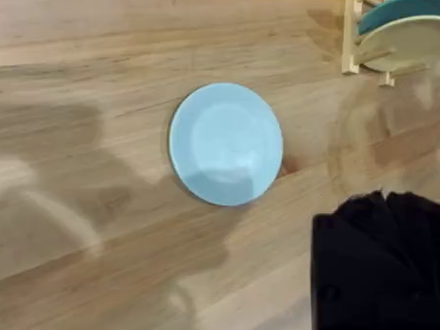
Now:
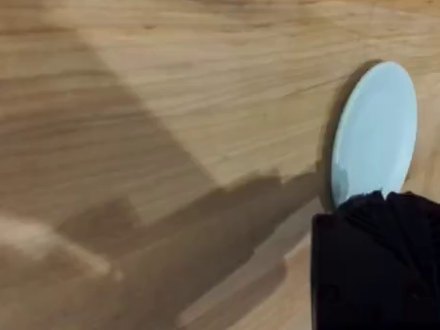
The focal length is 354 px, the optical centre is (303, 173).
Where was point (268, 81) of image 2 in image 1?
[96, 109]
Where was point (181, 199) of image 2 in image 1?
[37, 179]
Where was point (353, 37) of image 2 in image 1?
[178, 73]
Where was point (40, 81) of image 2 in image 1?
out of view
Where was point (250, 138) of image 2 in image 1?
[88, 144]
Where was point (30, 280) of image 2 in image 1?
out of view
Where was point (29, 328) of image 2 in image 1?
out of view
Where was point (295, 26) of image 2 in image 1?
[113, 75]
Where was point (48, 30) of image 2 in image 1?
out of view
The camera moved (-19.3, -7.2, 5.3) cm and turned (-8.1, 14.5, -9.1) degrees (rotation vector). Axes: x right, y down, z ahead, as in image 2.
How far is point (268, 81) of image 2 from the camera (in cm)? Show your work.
Same point in image 1: (96, 109)
Lens distortion: small
Corrected for the turn = (96, 109) rotated by (8.1, -14.5, 9.1) degrees = (-42, -15)
Shift in x = -42 - 268 = -310 px
Pixels from centre = -42 - 303 = -345 px
Depth = (focal length × move right - pixels from centre × move ahead) / shift = (354 × (-19.3) - (-345) × 5.3) / (-310) = (-6832.2 - (-1828.5)) / (-310) = -5003.7 / (-310) = 16.1 cm
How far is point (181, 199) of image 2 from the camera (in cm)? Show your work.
Same point in image 1: (37, 179)
Lens distortion: small
Corrected for the turn = (37, 179) rotated by (8.1, -14.5, 9.1) degrees = (-140, 59)
Shift in x = -140 - 181 = -321 px
Pixels from centre = -140 - 303 = -443 px
Depth = (focal length × move right - pixels from centre × move ahead) / shift = (354 × (-19.3) - (-443) × 5.3) / (-321) = (-6832.2 - (-2347.9)) / (-321) = -4484.3 / (-321) = 14.0 cm
